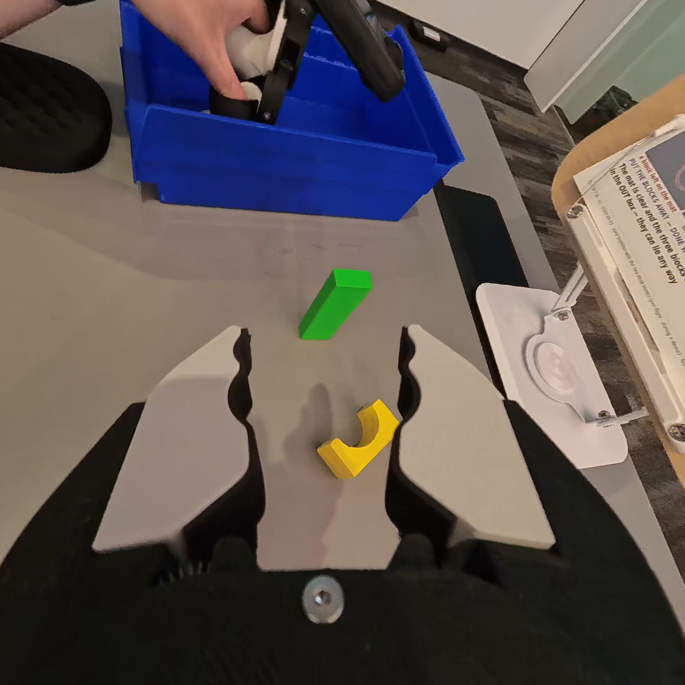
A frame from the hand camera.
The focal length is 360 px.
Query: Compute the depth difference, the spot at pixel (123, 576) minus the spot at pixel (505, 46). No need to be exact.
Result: -269 cm.
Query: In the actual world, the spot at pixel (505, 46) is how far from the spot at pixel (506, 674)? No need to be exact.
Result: 369 cm.
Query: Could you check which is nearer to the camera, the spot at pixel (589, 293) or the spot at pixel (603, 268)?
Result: The spot at pixel (603, 268).
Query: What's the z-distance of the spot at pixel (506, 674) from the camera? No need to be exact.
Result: 4 cm.
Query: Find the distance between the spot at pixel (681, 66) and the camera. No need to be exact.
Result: 314 cm.
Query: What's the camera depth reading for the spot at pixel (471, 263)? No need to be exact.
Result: 47 cm.
